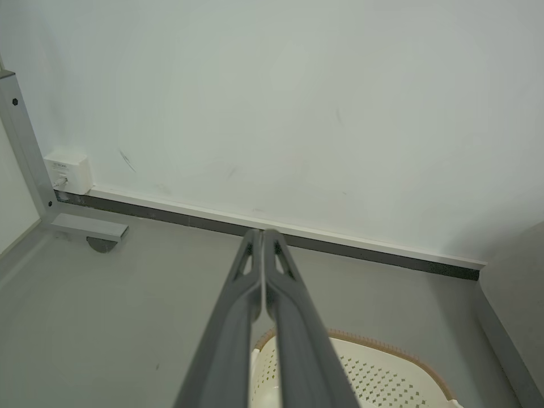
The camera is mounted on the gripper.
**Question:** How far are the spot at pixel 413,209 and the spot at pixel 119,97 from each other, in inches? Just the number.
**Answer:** 29.2

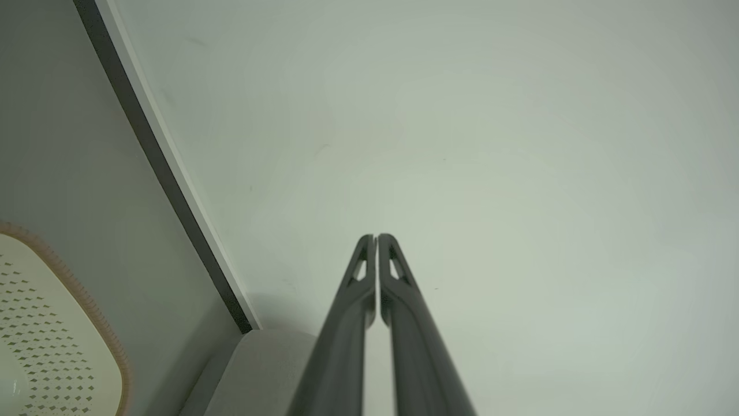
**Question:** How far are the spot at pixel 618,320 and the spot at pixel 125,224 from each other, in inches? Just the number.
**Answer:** 49.1

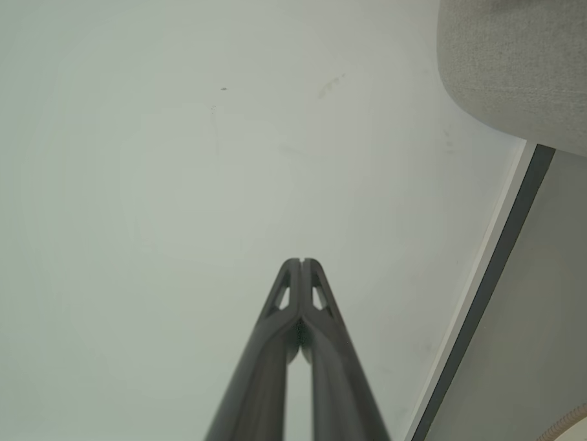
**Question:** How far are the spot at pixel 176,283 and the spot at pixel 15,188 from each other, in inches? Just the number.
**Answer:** 12.9

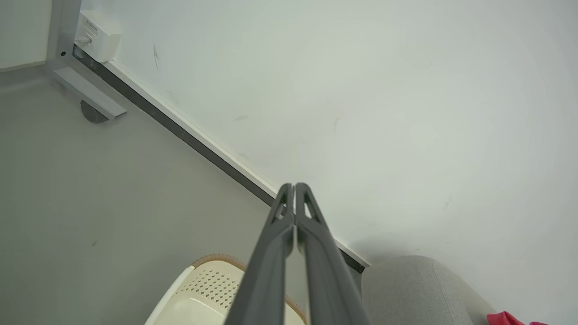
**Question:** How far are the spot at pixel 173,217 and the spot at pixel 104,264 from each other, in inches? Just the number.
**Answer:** 6.6

